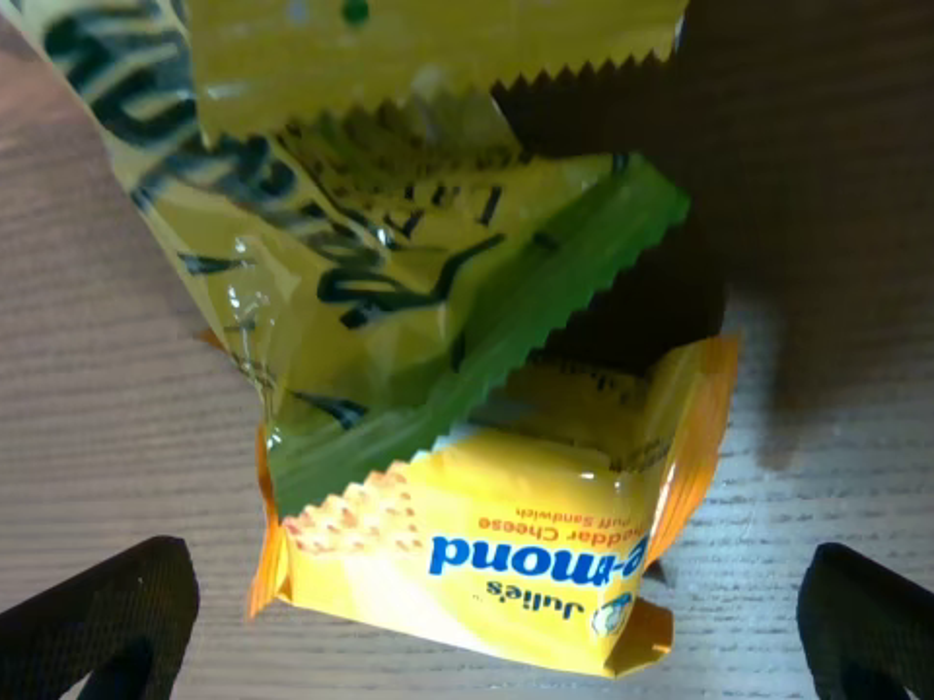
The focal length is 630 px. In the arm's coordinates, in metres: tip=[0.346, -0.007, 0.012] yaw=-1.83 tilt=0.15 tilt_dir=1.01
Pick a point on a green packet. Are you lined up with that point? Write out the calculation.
Green packet: at (386, 245)
Spot straight below the gripper: (486, 573)
Offset right in the image ≈ -0.006 m
Offset up in the image ≈ 0.055 m
Image right, in the arm's axes = (cos(yaw), sin(yaw)) = (cos(-1.83), sin(-1.83)) = (-0.256, -0.967)
Image up, in the arm's axes = (-sin(yaw), cos(yaw)) = (0.967, -0.256)
Move = offset right × image right + offset up × image up = -0.006 × (-0.256, -0.967) + 0.055 × (0.967, -0.256) = (0.055, -0.008) m
Goal = tip + move = (0.346, -0.007) + (0.055, -0.008) = (0.401, -0.015) m
Distance to move = √(0.055² + (-0.008)²) = 0.056 m
Lined up (within 0.02 m)? 0.056 ≥ 0.02, so no
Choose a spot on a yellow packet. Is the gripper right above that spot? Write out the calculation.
Yellow packet: at (481, 553)
Spot straight below the gripper: (486, 573)
Offset right in the image ≈ -0.001 m
Offset up in the image ≈ 0.006 m
Image right, in the arm's axes = (cos(yaw), sin(yaw)) = (cos(-1.83), sin(-1.83)) = (-0.256, -0.967)
Image up, in the arm's axes = (-sin(yaw), cos(yaw)) = (0.967, -0.256)
Move = offset right × image right + offset up × image up = -0.001 × (-0.256, -0.967) + 0.006 × (0.967, -0.256) = (0.006, -0.001) m
Goal = tip + move = (0.346, -0.007) + (0.006, -0.001) = (0.352, -0.008) m
Distance to move = √(0.006² + (-0.001)²) = 0.006 m
Lined up (within 0.02 m)? 0.006 < 0.02, so yes
